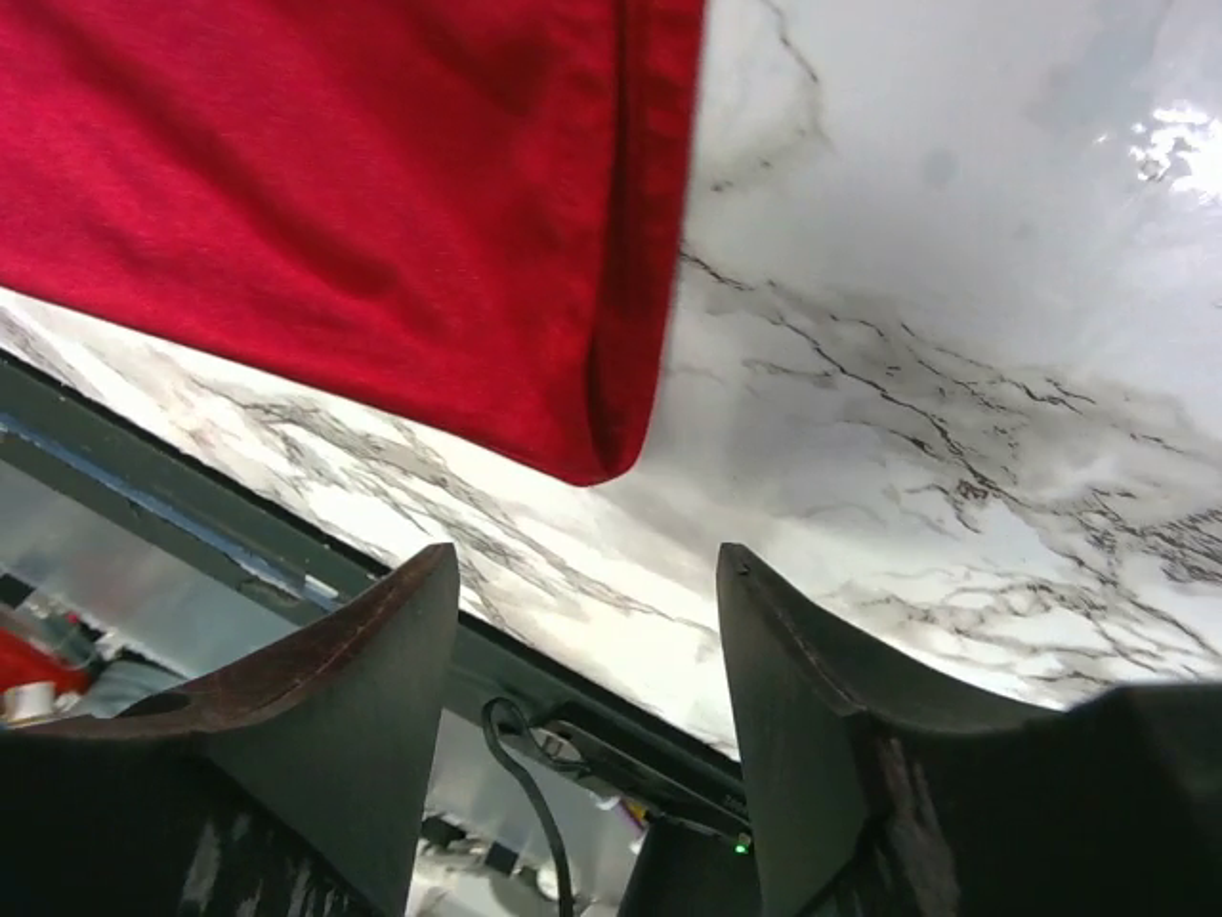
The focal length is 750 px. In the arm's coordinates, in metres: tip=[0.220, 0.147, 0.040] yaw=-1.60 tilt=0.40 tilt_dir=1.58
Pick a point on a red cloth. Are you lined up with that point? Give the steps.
Red cloth: pixel (401, 205)
Where the gripper would land: (637, 461)
Gap right in the picture ≈ -0.043 m
Gap up in the picture ≈ 0.057 m
Picture right, in the arm's axes = (cos(yaw), sin(yaw)) = (cos(-1.60), sin(-1.60)) = (-0.029, -1.000)
Picture up, in the arm's axes = (-sin(yaw), cos(yaw)) = (1.000, -0.029)
Move = gap right × picture right + gap up × picture up = -0.043 × (-0.029, -1.000) + 0.057 × (1.000, -0.029) = (0.058, 0.041) m
Target = tip + move = (0.220, 0.147) + (0.058, 0.041) = (0.278, 0.188) m
Length of the move = √(0.058² + 0.041²) = 0.071 m
Lined up (within 0.02 m)? 0.071 ≥ 0.02, so no
